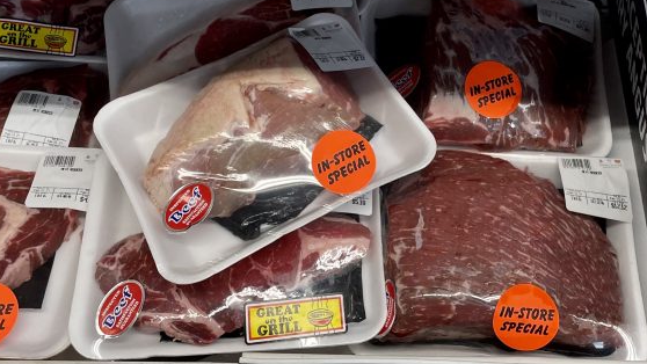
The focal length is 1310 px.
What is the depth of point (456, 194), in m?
0.94
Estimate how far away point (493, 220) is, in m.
0.92
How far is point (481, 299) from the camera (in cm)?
88.9
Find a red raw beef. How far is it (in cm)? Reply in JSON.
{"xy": [238, 279], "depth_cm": 89.5}
